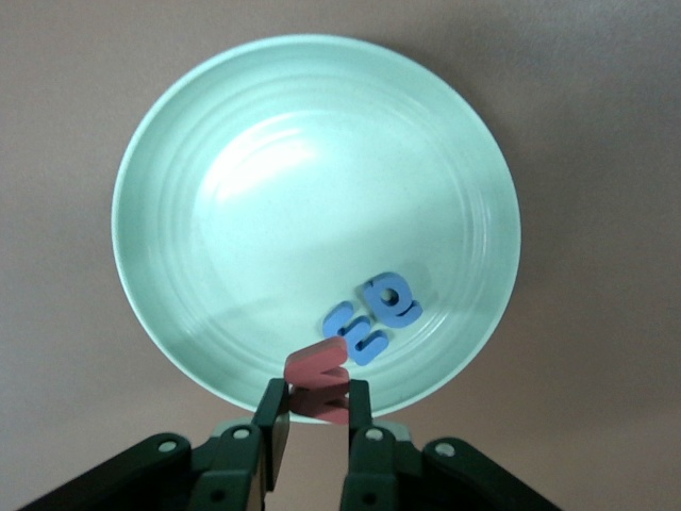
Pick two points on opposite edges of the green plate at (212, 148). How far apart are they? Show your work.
Actual size ≈ 19.4 cm
Opposite edges: (112, 215), (519, 233)
Size in the image = √((519 - 112)² + (233 - 215)²) = 407 px
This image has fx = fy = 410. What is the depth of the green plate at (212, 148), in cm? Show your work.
Distance from the camera = focal length × actual size / size in the image = 410 × 19.4 / 407 = 19.5 cm
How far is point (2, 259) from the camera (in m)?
0.238
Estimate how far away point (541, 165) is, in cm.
20.9
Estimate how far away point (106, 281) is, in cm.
24.1
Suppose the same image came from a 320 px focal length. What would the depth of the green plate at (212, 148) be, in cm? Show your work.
Distance from the camera = focal length × actual size / size in the image = 320 × 19.4 / 407 = 15.3 cm
